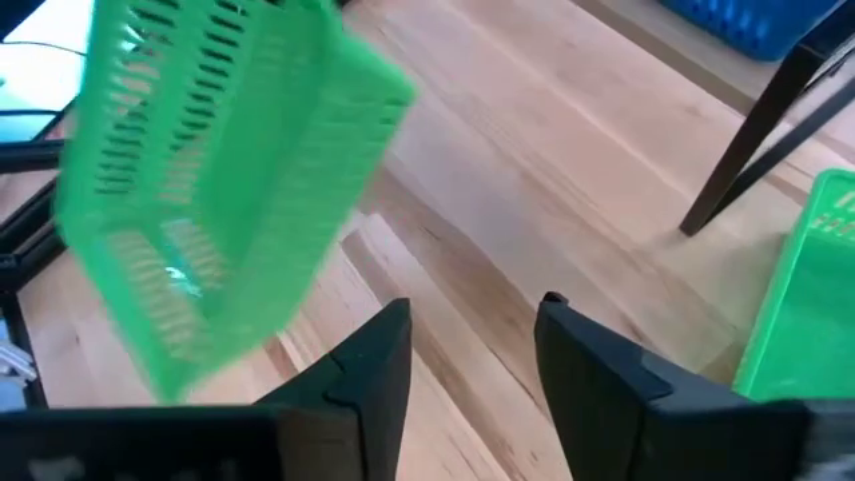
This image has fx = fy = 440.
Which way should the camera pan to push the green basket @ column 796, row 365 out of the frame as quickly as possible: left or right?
Left
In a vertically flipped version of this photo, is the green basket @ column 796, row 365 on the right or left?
Right
